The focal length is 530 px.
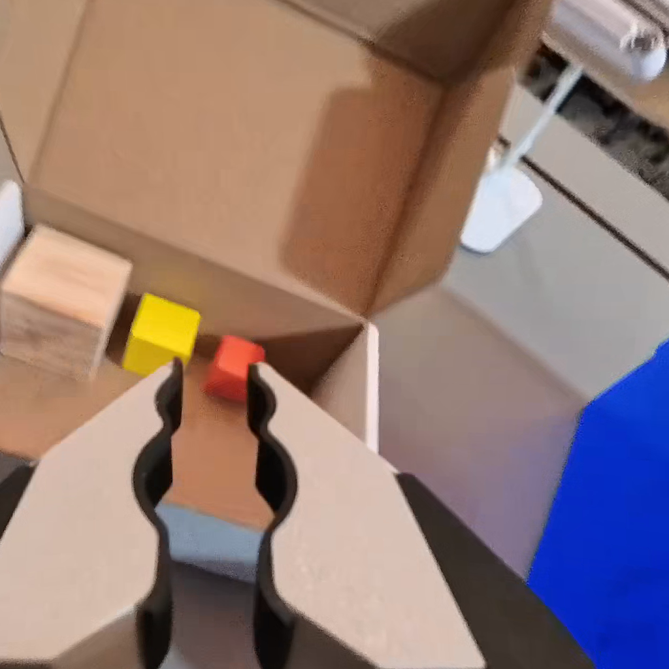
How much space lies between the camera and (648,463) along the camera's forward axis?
25.5 centimetres

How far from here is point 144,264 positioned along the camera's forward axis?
20.9cm

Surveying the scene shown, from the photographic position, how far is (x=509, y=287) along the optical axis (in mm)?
428

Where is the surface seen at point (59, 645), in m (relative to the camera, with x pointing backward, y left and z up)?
(-0.054, 0.033, -0.038)

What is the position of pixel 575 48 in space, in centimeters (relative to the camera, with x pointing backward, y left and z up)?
(-35.1, -12.1, 14.9)

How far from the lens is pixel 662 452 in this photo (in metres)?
0.253

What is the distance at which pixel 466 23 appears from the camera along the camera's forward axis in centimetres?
23.2

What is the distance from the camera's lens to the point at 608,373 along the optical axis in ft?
1.369

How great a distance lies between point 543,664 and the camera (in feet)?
0.215

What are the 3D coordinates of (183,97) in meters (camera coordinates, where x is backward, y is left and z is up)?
(-0.207, 0.060, 0.088)

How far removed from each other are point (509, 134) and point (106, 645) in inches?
24.95

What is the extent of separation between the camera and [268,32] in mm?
220

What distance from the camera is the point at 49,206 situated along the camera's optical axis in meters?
0.191
